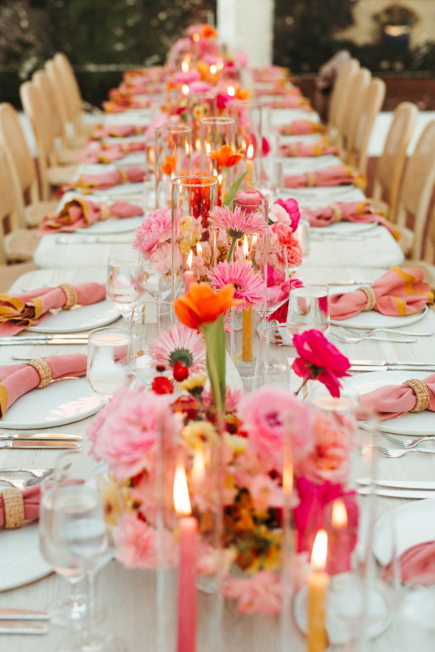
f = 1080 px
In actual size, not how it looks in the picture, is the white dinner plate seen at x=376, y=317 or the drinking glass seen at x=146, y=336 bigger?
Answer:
It's the white dinner plate.
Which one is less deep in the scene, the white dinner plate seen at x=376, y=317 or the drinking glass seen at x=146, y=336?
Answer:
Pretty sure it's the drinking glass.
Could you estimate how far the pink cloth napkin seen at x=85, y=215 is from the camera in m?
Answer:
The pink cloth napkin seen at x=85, y=215 sits about 3.66 meters away.
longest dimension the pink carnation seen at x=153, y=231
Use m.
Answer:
0.12 meters.
